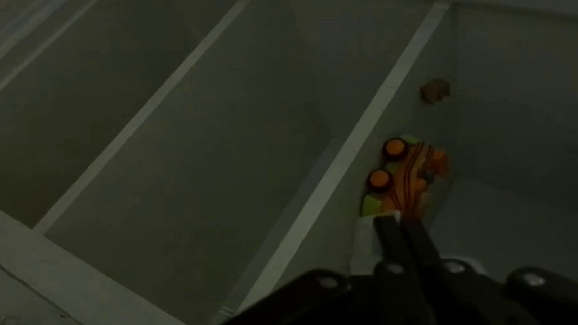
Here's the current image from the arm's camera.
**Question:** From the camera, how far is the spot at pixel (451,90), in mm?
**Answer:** 698mm

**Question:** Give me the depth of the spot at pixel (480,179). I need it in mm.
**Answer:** 880mm

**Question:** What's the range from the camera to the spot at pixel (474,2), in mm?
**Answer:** 546mm

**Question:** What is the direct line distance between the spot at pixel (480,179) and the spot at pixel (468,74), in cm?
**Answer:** 26.7cm

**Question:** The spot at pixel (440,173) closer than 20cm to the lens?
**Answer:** No

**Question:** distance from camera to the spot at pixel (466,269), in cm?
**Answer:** 12.5cm

